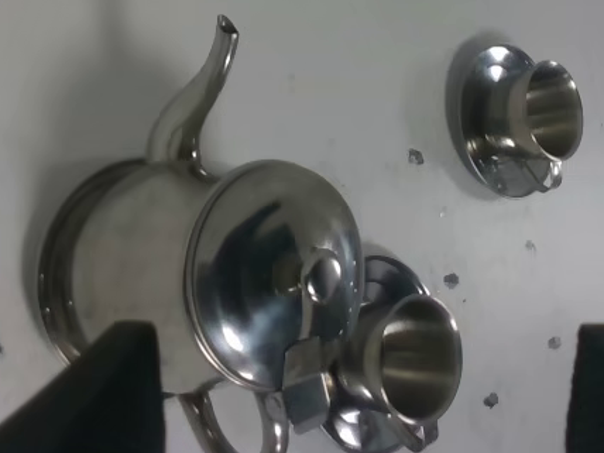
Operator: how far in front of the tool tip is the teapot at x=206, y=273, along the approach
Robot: Around 12.1 centimeters to go.
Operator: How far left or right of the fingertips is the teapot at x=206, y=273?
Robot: Looks like 4.5 centimeters left.
